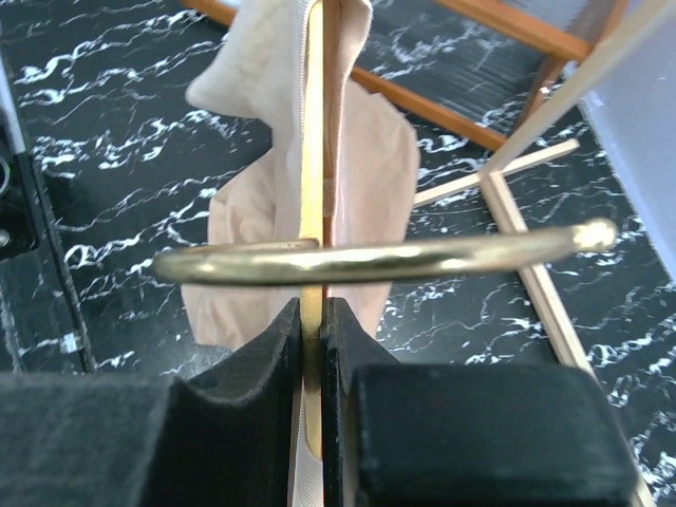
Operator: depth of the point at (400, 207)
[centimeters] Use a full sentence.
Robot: From the viewpoint of this photo, the point at (400, 207) is 50.3 cm away.
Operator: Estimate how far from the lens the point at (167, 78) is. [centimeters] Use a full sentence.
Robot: In camera coordinates, the point at (167, 78) has a depth of 54.3 cm.
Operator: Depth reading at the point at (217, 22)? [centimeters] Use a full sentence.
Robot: The point at (217, 22) is at a depth of 56.4 cm.
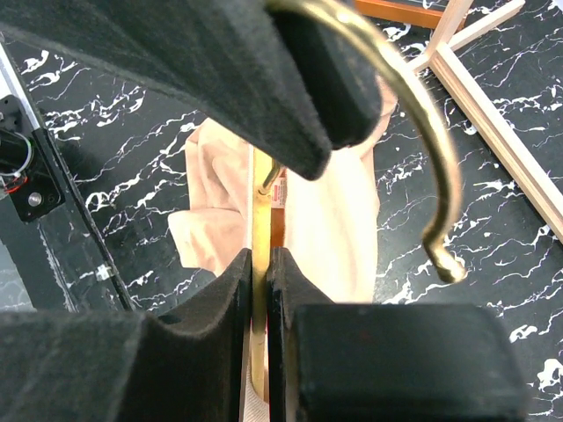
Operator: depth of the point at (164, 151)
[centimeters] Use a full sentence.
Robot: From the viewpoint of this photo, the point at (164, 151) is 49.4 cm away.
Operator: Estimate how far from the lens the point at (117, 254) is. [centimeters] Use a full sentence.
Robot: In camera coordinates, the point at (117, 254) has a depth of 48.0 cm.
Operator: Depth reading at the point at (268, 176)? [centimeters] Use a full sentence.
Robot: The point at (268, 176) is at a depth of 11.9 cm.
